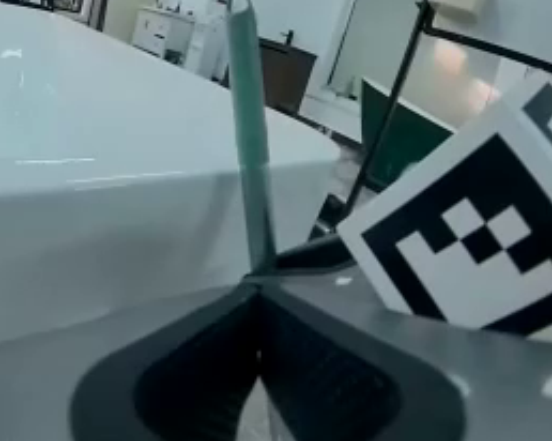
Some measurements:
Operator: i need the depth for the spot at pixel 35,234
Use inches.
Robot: 5.1 in
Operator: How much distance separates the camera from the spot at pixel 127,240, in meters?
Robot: 0.174 m
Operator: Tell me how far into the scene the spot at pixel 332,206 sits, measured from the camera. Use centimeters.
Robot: 131.6 cm
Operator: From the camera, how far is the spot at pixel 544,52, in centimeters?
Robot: 52.8 cm
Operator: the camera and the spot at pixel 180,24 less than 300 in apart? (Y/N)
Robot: Y
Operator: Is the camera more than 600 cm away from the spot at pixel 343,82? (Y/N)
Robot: N
